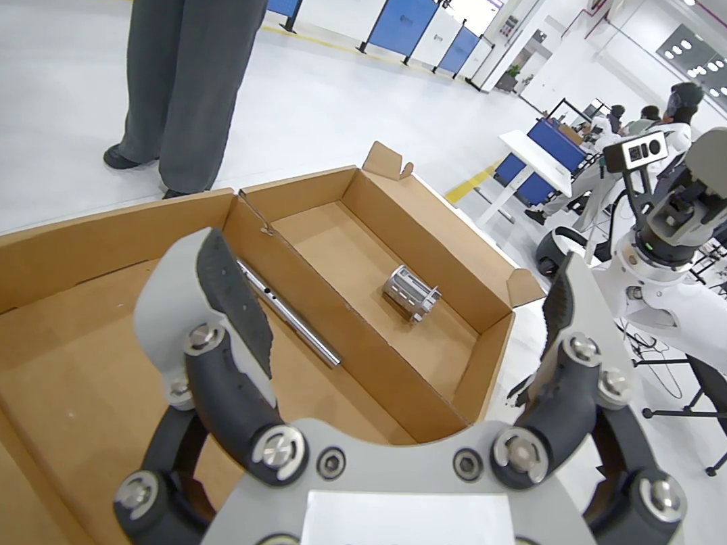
The real width of the cylinder is roughly 0.04m.
The estimated length of the cylinder is 0.07m.
The distance of the rod at (x=289, y=310) from the cylinder at (x=410, y=296) is about 0.15m.
The distance from the camera to the cylinder is 0.40m.
